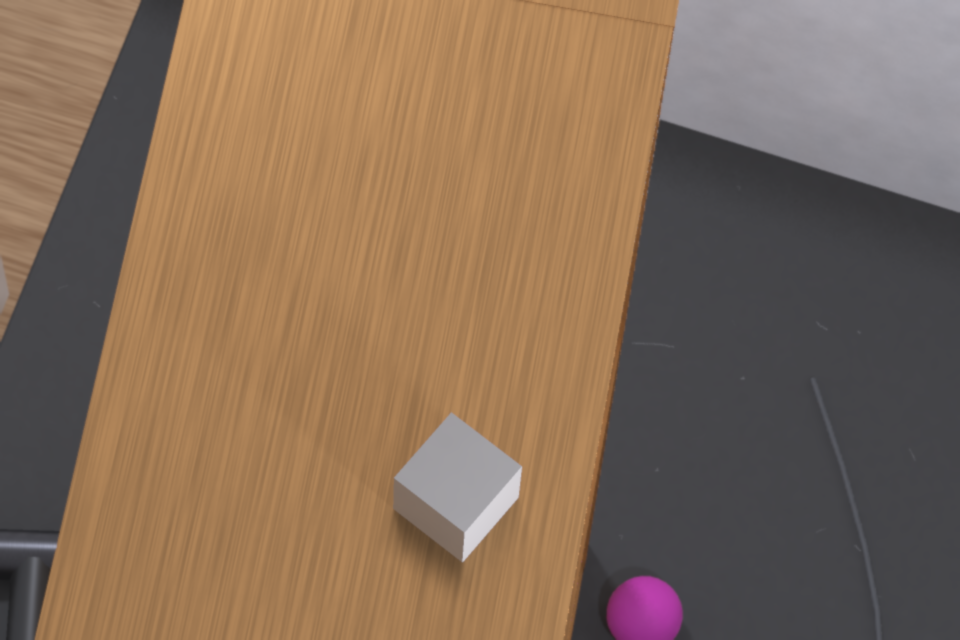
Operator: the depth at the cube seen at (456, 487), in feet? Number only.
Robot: 4.5
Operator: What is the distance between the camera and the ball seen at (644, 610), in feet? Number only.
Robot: 6.7
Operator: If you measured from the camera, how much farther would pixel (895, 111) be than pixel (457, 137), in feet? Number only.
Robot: 2.0
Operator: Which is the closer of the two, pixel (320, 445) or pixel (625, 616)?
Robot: pixel (320, 445)
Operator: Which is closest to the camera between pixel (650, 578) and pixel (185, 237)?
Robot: pixel (185, 237)
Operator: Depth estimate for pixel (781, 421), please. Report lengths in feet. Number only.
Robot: 7.0
